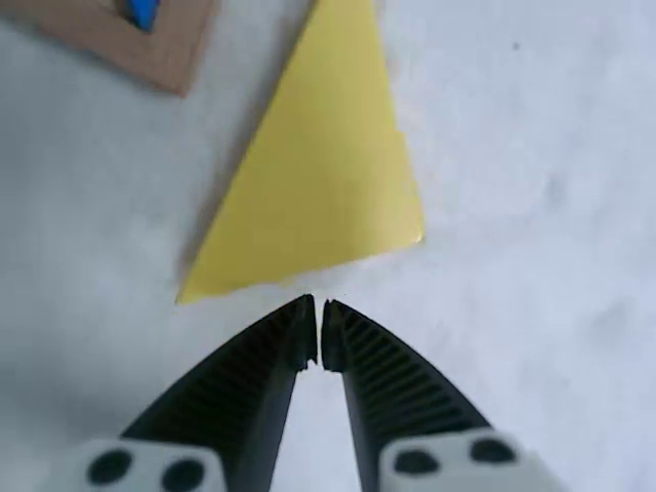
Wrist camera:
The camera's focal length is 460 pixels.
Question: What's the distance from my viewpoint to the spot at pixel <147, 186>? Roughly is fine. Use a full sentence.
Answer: The distance between the camera and the spot at pixel <147, 186> comes out to 12 cm.

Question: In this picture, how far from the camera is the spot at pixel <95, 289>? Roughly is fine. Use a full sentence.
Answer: The spot at pixel <95, 289> has a depth from the camera of 13 cm.

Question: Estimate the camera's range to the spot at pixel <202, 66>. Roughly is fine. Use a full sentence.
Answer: The camera is separated from the spot at pixel <202, 66> by 11 cm.

